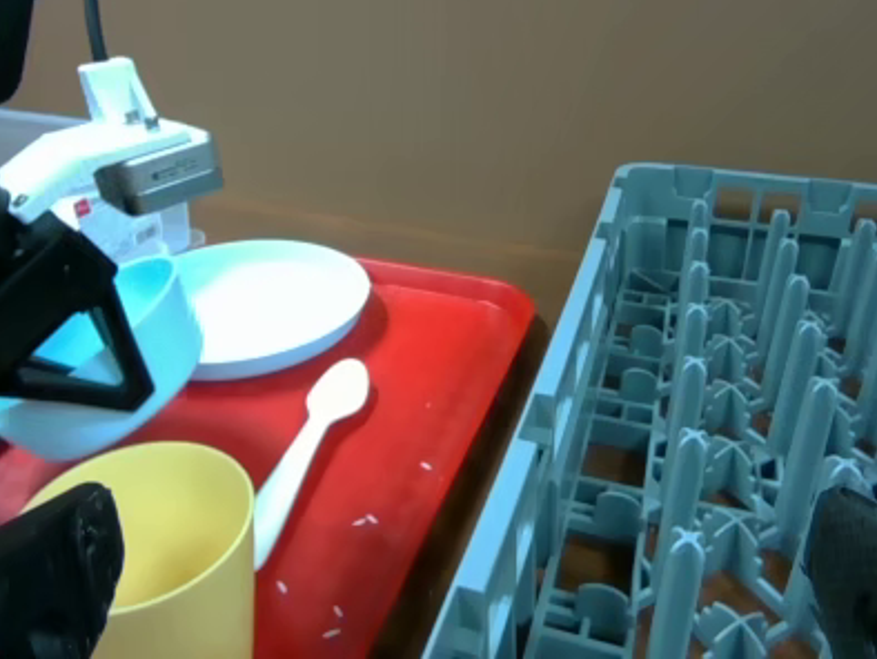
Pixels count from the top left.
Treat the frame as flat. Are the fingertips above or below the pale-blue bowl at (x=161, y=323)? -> Below
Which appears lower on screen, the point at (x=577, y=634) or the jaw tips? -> The point at (x=577, y=634)
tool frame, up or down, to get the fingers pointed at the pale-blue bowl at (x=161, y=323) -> Down
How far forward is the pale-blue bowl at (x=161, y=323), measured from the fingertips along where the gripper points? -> About 0.217 metres
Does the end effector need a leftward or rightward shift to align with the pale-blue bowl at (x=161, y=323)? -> Left
